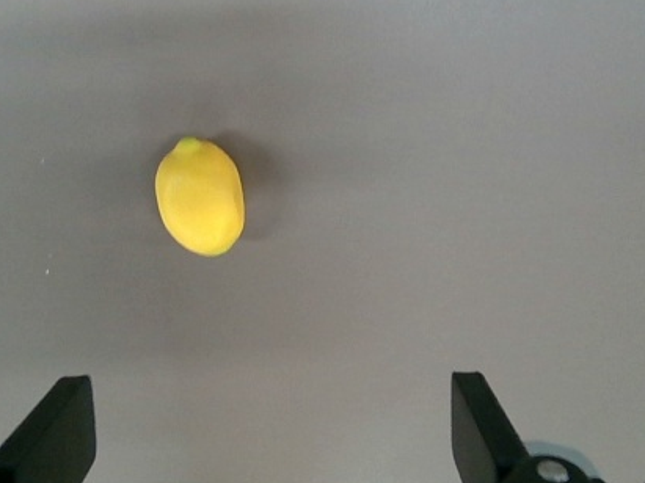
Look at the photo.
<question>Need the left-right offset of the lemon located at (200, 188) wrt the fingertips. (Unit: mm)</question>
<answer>67 millimeters left.</answer>
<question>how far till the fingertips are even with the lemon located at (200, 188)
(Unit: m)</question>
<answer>0.270 meters.</answer>
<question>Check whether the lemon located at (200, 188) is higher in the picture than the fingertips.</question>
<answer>Yes.</answer>
